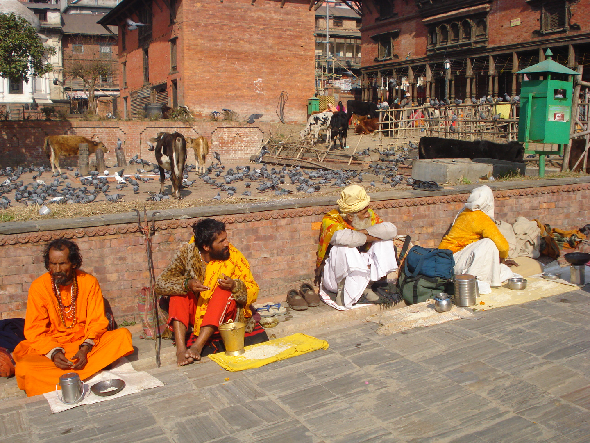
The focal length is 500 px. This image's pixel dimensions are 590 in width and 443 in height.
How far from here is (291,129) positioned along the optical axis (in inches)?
915

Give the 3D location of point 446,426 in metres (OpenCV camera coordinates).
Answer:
(1.01, 1.36, 3.31)

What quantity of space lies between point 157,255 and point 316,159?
1172 centimetres

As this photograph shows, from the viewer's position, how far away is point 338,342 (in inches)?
188

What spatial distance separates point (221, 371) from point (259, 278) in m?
1.73

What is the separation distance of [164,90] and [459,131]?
625 inches

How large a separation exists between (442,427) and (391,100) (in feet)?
107

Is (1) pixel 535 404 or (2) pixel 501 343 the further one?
(2) pixel 501 343

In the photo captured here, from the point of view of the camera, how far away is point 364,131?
20641 mm

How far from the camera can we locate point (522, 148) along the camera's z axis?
1111 cm

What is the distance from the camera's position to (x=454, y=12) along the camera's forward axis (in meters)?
27.7

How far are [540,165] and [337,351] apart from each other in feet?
22.8

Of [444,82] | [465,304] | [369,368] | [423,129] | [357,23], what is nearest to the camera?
[369,368]

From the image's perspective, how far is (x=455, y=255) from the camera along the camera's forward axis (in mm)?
6145

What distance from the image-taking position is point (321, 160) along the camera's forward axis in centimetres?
1602

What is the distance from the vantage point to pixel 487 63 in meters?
27.2

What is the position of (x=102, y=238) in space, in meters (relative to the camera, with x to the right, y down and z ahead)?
(-1.89, 0.16, 4.89)

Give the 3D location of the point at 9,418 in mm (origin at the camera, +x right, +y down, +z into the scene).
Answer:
(-2024, 1393, 3525)

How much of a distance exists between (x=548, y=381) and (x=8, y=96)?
43.5 metres

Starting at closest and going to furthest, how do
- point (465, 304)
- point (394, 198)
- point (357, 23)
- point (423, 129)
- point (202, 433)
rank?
point (202, 433) < point (465, 304) < point (394, 198) < point (423, 129) < point (357, 23)

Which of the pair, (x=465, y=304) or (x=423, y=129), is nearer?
(x=465, y=304)

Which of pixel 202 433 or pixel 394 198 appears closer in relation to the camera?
pixel 202 433

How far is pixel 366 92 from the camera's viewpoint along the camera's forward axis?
34.6 metres
